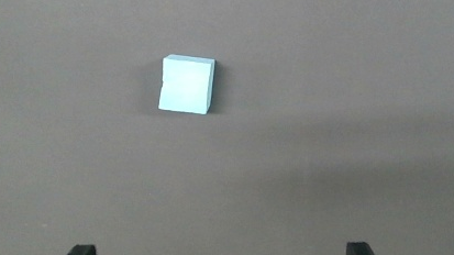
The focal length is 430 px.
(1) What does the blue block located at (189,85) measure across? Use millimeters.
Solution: About 60 millimeters across.
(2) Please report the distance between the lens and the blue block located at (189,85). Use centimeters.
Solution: I'd say 51.2 centimeters.
